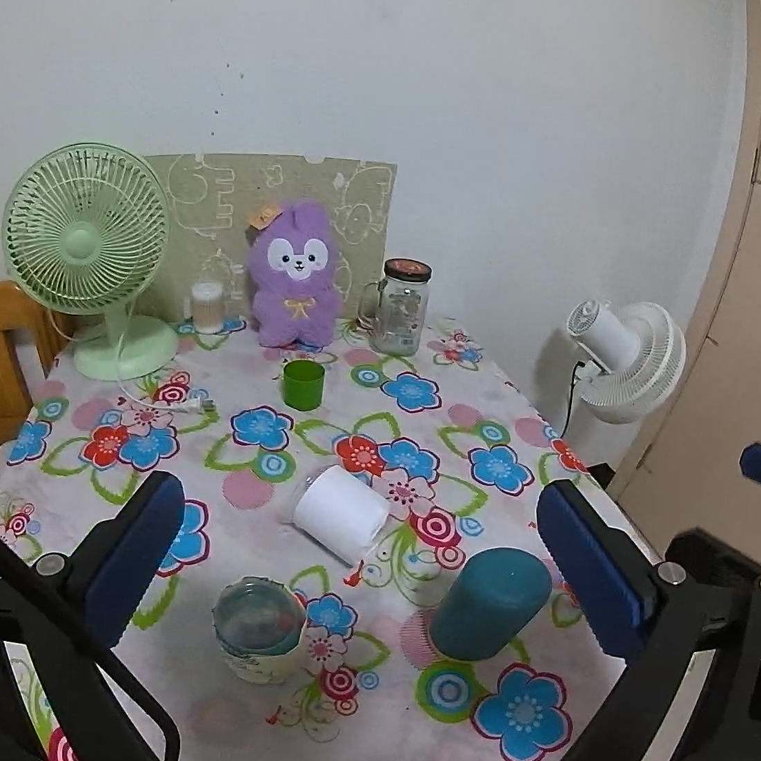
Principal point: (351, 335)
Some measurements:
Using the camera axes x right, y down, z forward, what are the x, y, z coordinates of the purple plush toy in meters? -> -0.095, -0.149, 0.620
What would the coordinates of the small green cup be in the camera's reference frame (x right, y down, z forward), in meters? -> -0.072, 0.034, 0.553
